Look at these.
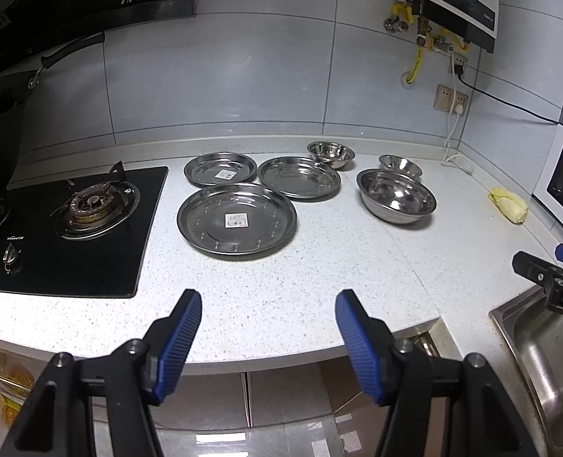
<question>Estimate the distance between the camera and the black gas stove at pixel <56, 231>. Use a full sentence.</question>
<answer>The black gas stove at pixel <56, 231> appears at a camera distance of 40.5 cm.</answer>
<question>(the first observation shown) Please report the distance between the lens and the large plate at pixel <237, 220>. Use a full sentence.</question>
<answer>The large plate at pixel <237, 220> has a depth from the camera of 48.2 cm.</answer>
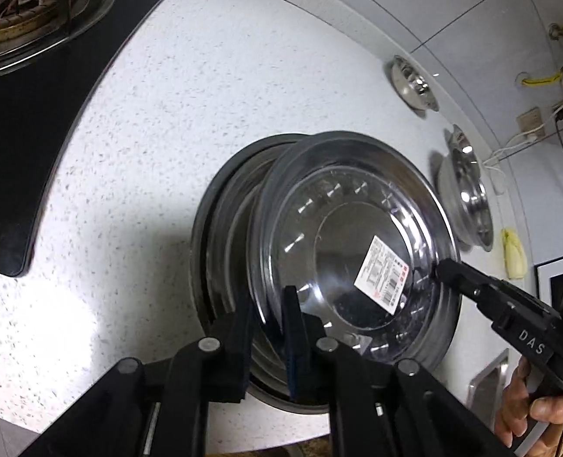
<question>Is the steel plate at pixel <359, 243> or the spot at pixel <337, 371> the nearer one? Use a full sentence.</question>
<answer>Comparing how far the steel plate at pixel <359, 243> and the spot at pixel <337, 371> are from the camera, the nearer is the spot at pixel <337, 371>.</answer>
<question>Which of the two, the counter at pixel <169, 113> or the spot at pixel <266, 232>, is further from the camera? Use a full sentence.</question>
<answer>When the counter at pixel <169, 113> and the spot at pixel <266, 232> are compared by camera distance, the farther is the counter at pixel <169, 113>.</answer>
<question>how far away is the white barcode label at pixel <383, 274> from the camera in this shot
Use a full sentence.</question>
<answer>Measured from the camera, the white barcode label at pixel <383, 274> is 18.7 cm away.</answer>
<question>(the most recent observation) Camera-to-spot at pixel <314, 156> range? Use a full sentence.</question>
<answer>From where the picture was taken, the spot at pixel <314, 156> is about 16.3 cm away.</answer>
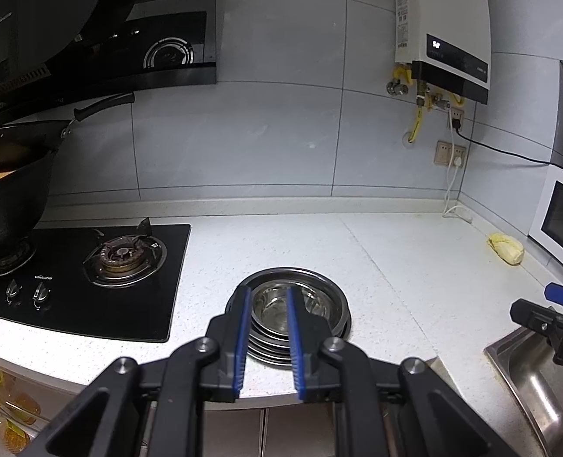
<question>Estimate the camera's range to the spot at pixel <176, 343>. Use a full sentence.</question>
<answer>Seen from the camera, the spot at pixel <176, 343> lies at a depth of 37.8 cm.</answer>
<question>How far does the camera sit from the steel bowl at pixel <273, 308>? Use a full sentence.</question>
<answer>In this image, the depth of the steel bowl at pixel <273, 308> is roughly 44.6 cm.</answer>
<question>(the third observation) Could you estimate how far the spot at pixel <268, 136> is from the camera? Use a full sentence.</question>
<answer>The distance between the lens and the spot at pixel <268, 136> is 72.3 cm.</answer>
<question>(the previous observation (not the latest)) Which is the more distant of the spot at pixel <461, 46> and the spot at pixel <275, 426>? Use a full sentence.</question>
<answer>In terms of distance to the camera, between the spot at pixel <461, 46> and the spot at pixel <275, 426> the larger belongs to the spot at pixel <461, 46>.</answer>
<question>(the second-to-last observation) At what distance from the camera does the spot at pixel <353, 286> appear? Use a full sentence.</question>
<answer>The spot at pixel <353, 286> is at a depth of 17.6 cm.</answer>
